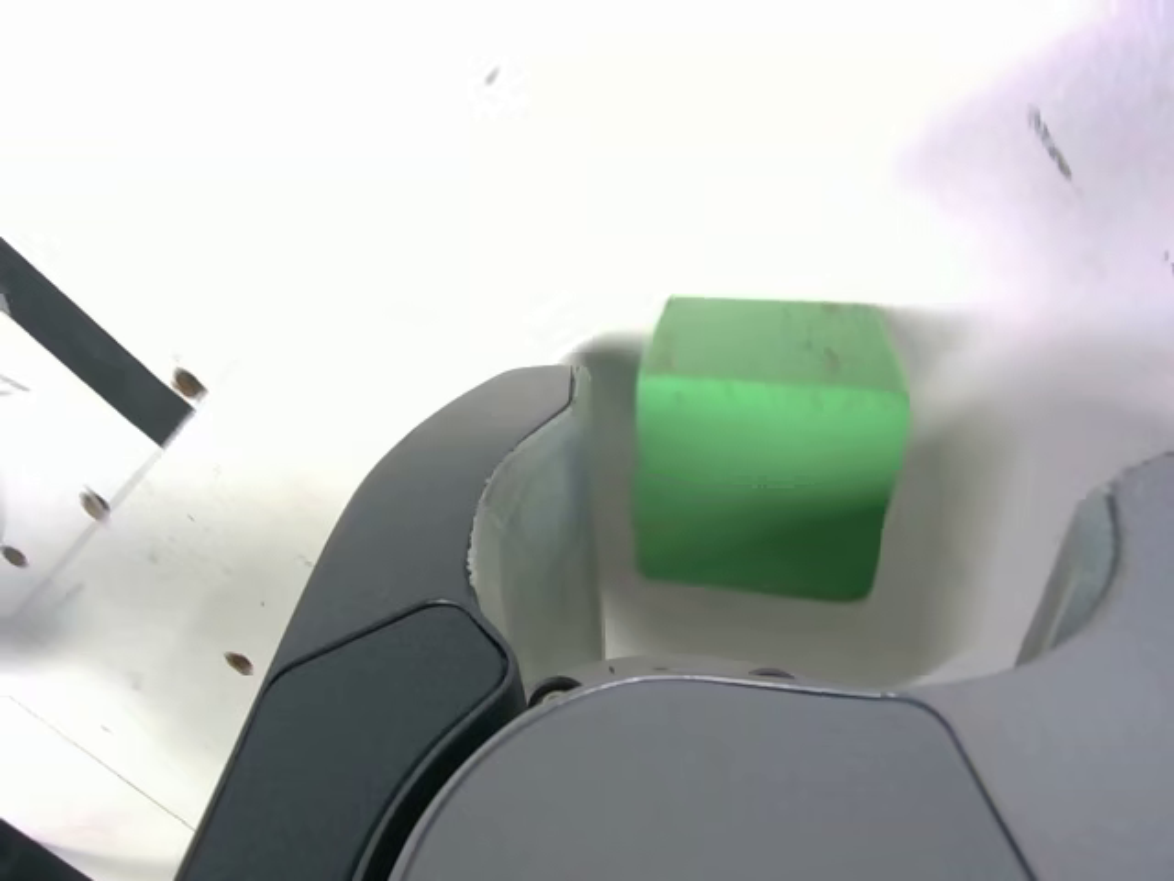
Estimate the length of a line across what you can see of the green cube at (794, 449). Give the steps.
Actual size ≈ 3.8 cm
Opposite edges: (637, 444), (901, 454)
Apparent size = sqrt((901 - 637)^2 + (454 - 444)^2) = 264 px
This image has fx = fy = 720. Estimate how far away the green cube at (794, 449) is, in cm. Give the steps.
Depth = focal length * actual size / apparent size = 720 * 3.8 / 264 = 10.4 cm
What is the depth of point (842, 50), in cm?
11.5
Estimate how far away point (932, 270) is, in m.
0.128
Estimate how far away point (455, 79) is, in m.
0.130
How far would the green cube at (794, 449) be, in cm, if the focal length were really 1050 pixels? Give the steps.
Depth = focal length * actual size / apparent size = 1050 * 3.8 / 264 = 15.1 cm
